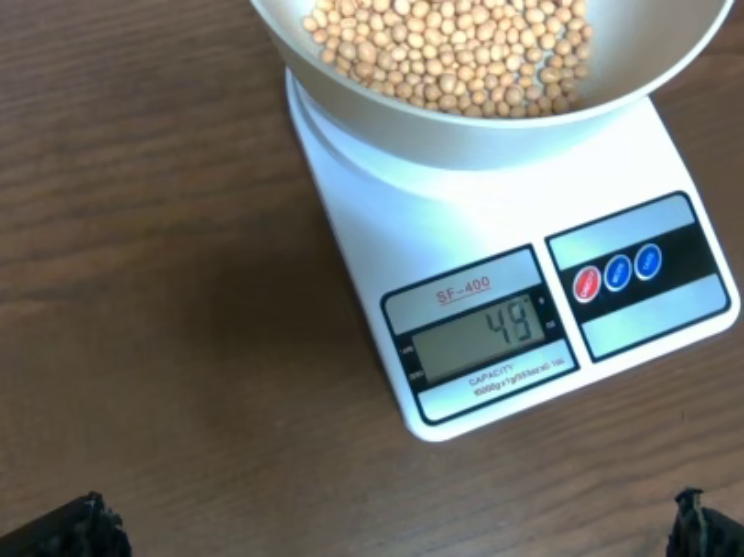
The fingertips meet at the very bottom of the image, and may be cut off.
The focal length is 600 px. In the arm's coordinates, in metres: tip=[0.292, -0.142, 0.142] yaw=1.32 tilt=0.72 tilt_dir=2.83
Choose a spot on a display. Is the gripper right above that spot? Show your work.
Display: at (497, 334)
Where the gripper would land: (377, 511)
Error right in the picture: about 0.046 m
Error up in the picture: about 0.069 m
Picture right, in the arm's axes = (cos(yaw), sin(yaw)) = (cos(1.32), sin(1.32)) = (0.248, 0.969)
Picture up, in the arm's axes = (-sin(yaw), cos(yaw)) = (-0.969, 0.248)
Move = error right * picture right + error up * picture up = 0.046 * (0.248, 0.969) + 0.069 * (-0.969, 0.248) = (-0.055, 0.062) m
New position = tip + move = (0.292, -0.142) + (-0.055, 0.062) = (0.237, -0.080) m
Distance to move = sqrt((-0.055)^2 + 0.062^2) = 0.083 m
Lined up (within 0.02 m)? 0.083 >= 0.02, so no
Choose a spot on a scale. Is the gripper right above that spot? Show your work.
Scale: at (627, 349)
Where the gripper would land: (377, 511)
Error right in the picture: about 0.101 m
Error up in the picture: about 0.064 m
Picture right, in the arm's axes = (cos(yaw), sin(yaw)) = (cos(1.32), sin(1.32)) = (0.248, 0.969)
Picture up, in the arm's axes = (-sin(yaw), cos(yaw)) = (-0.969, 0.248)
Move = error right * picture right + error up * picture up = 0.101 * (0.248, 0.969) + 0.064 * (-0.969, 0.248) = (-0.037, 0.114) m
New position = tip + move = (0.292, -0.142) + (-0.037, 0.114) = (0.255, -0.028) m
Distance to move = sqrt((-0.037)^2 + 0.114^2) = 0.120 m
Lined up (within 0.02 m)? 0.120 >= 0.02, so no
